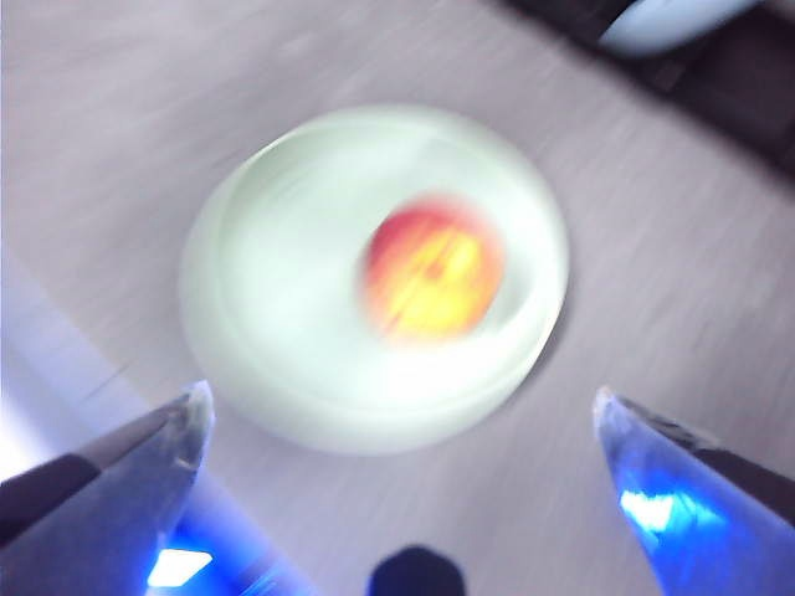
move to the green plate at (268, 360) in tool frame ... Left: 77 millimetres, down: 75 millimetres, forward: 165 millimetres.
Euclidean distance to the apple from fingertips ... 133 millimetres.
